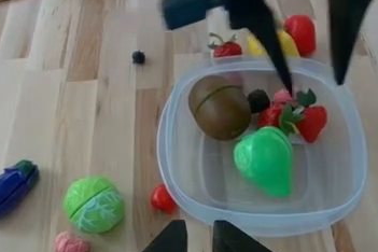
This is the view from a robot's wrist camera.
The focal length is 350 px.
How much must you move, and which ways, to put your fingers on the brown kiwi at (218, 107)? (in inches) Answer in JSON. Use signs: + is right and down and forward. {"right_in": 1.2, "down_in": -0.2, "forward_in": 9.1}
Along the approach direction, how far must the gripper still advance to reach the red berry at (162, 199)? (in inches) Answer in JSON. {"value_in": 7.6}
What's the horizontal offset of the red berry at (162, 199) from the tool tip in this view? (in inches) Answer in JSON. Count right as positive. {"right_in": -0.8}
